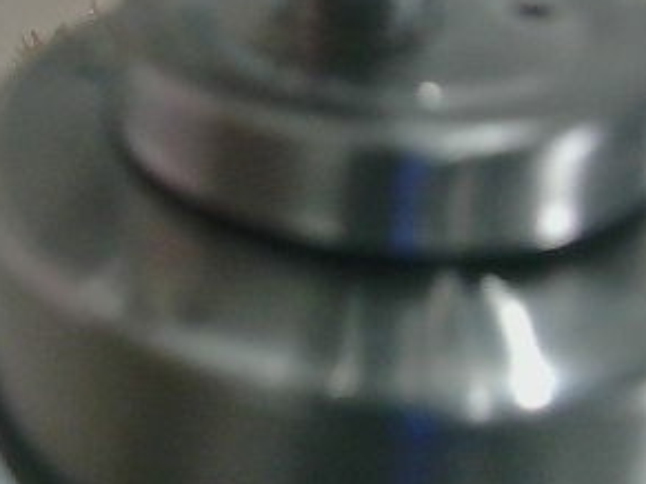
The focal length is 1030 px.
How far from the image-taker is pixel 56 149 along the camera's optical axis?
24.0 centimetres

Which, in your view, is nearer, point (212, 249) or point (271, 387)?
point (271, 387)

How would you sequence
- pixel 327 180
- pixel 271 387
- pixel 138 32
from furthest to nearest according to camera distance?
pixel 138 32
pixel 327 180
pixel 271 387

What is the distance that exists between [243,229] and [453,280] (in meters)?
0.045

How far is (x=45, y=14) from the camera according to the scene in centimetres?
47.9

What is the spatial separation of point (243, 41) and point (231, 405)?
8.4cm

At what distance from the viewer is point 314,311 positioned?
0.201 metres

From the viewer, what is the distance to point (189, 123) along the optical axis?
0.216 meters

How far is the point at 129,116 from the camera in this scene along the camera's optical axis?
22.8cm

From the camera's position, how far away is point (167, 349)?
7.56 inches

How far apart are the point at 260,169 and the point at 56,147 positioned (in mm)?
59

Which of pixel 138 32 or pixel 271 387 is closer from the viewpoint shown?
pixel 271 387

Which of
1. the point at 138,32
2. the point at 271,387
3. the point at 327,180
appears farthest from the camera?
the point at 138,32

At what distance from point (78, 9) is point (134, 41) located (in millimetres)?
310

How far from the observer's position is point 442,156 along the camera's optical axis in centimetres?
21.3

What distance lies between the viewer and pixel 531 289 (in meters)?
0.223

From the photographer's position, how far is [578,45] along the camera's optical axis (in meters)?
0.256

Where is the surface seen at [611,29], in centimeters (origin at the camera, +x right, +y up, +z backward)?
(7.4, 5.5, -27.3)

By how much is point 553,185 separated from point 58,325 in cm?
10.8

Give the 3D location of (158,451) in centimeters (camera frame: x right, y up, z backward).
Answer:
(-3.1, -4.0, -19.6)

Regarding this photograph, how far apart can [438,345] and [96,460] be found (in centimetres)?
7.1

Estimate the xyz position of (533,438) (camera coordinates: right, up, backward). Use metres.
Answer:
(0.040, -0.038, -0.208)

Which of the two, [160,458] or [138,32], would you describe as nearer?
[160,458]
